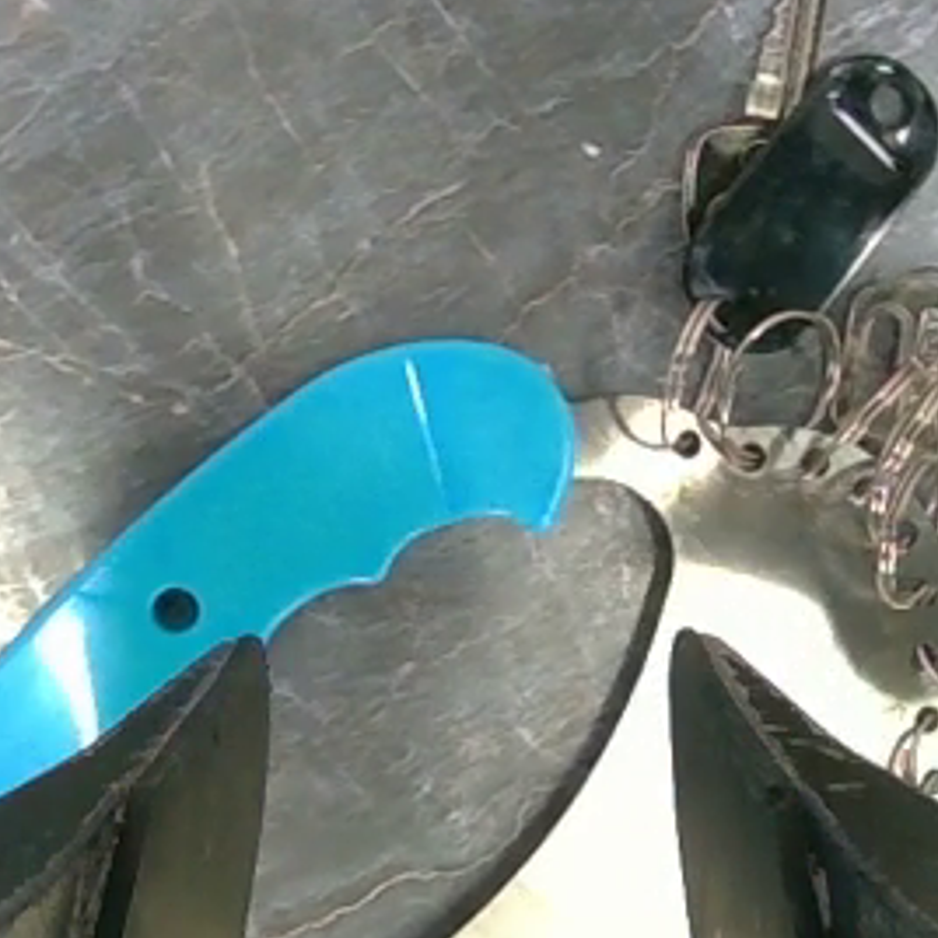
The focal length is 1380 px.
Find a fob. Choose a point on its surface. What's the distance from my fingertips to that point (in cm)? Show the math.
Where the fingertips would meet: pixel (466, 673), depth ≈ 14.9 cm
Fob: pixel (806, 208), depth ≈ 19.1 cm
Ahead = object depth − fingertip depth = 19.1 − 14.9 = 4.2 cm
Right of the fingertips ≈ 4.7 cm
Down from the fingertips ≈ -6.0 cm
Total distance = √(ahead² + right² + down²) = √(4.2² + 4.7² + (-6.0)²) = 8.7 cm
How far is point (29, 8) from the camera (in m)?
0.176
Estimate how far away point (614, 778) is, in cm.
20.1
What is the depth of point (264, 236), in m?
0.185
